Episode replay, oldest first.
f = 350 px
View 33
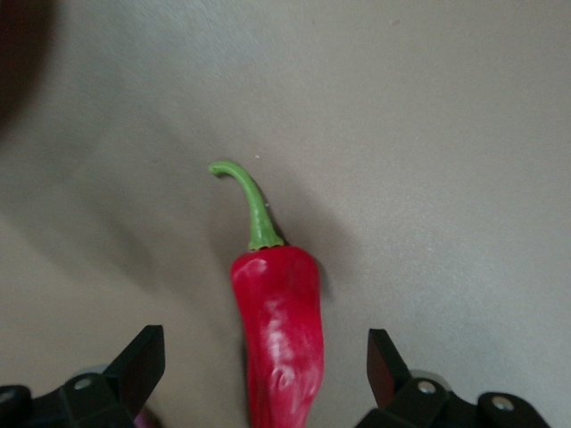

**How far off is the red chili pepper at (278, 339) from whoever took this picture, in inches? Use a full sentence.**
The photo places the red chili pepper at (278, 339) at a depth of 6.2 in.

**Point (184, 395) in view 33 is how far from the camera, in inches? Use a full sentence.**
Looking through the camera, point (184, 395) in view 33 is about 7.8 in away.

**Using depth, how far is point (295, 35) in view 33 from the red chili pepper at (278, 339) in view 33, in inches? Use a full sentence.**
The 3D distance between point (295, 35) in view 33 and the red chili pepper at (278, 339) in view 33 comes to 5.6 in.

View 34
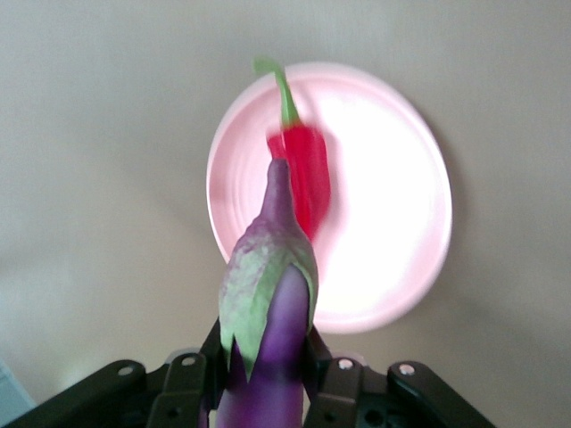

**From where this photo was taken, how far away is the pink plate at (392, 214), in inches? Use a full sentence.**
The camera is separated from the pink plate at (392, 214) by 9.9 in.

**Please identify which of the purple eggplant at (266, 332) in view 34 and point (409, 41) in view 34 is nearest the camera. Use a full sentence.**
Between point (409, 41) in view 34 and the purple eggplant at (266, 332) in view 34, the nearer to the camera turns out to be the purple eggplant at (266, 332) in view 34.

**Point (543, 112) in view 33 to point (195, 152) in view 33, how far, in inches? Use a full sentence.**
In the real scene, point (543, 112) in view 33 and point (195, 152) in view 33 are separated by 6.8 in, point to point.

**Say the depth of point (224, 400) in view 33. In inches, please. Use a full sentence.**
Along the camera's viewing axis, point (224, 400) in view 33 is 7.9 in out.

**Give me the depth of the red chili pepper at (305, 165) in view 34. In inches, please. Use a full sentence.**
The red chili pepper at (305, 165) in view 34 is at a depth of 10.2 in.

